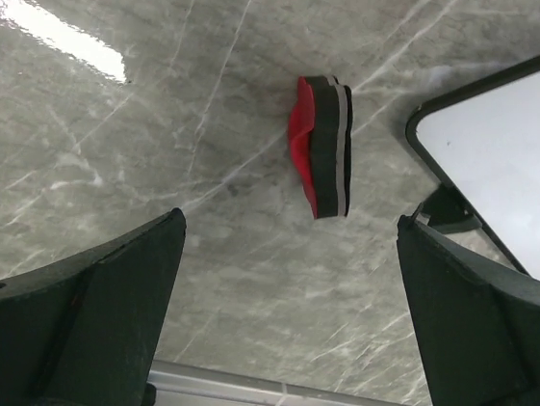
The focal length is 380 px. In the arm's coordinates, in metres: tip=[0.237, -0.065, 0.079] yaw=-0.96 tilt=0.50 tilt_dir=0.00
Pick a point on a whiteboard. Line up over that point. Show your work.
Whiteboard: at (525, 148)
Where the gripper would land: (257, 151)
Offset right in the image ≈ 0.126 m
Offset up in the image ≈ 0.012 m
Image right, in the arm's axes = (cos(yaw), sin(yaw)) = (cos(-0.96), sin(-0.96)) = (0.574, -0.819)
Image up, in the arm's axes = (-sin(yaw), cos(yaw)) = (0.819, 0.574)
Move = offset right × image right + offset up × image up = 0.126 × (0.574, -0.819) + 0.012 × (0.819, 0.574) = (0.082, -0.096) m
New position = tip + move = (0.237, -0.065) + (0.082, -0.096) = (0.319, -0.161) m
Distance to move = √(0.082² + (-0.096)²) = 0.126 m
Lined up before moving (within 0.02 m)? 0.126 ≥ 0.02, so no
